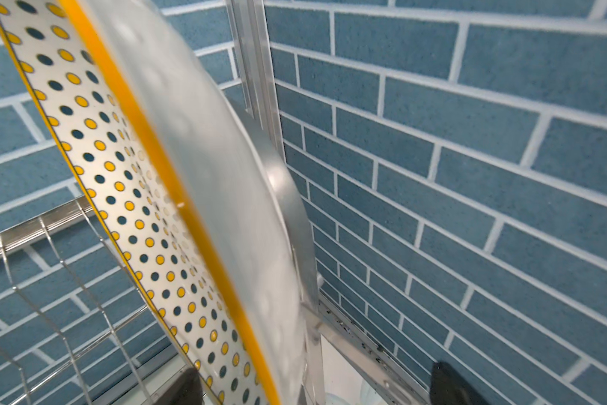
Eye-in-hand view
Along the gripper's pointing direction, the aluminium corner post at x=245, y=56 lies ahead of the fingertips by 35.4 centimetres.
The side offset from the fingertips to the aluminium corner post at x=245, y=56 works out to 8.5 centimetres left.
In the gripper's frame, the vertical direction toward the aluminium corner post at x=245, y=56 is up.
